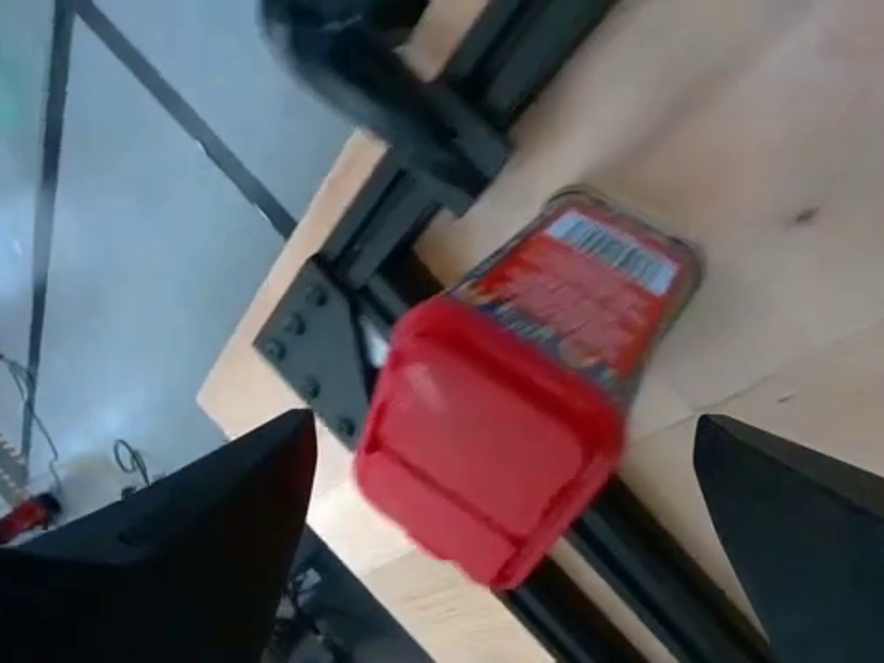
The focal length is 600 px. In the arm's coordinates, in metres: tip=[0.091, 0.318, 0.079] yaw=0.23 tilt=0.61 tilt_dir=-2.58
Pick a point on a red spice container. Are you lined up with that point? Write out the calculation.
Red spice container: at (523, 415)
Going straight down, the gripper lands at: (491, 441)
Offset right in the picture ≈ 0.006 m
Offset up in the picture ≈ 0.009 m
Picture right, in the arm's axes = (cos(yaw), sin(yaw)) = (cos(0.23), sin(0.23)) = (0.974, 0.228)
Picture up, in the arm's axes = (-sin(yaw), cos(yaw)) = (-0.228, 0.974)
Move = offset right × picture right + offset up × picture up = 0.006 × (0.974, 0.228) + 0.009 × (-0.228, 0.974) = (0.004, 0.010) m
Target = tip + move = (0.091, 0.318) + (0.004, 0.010) = (0.095, 0.328) m
Length of the move = √(0.004² + 0.010²) = 0.011 m
Lined up (within 0.02 m)? 0.011 < 0.02, so yes
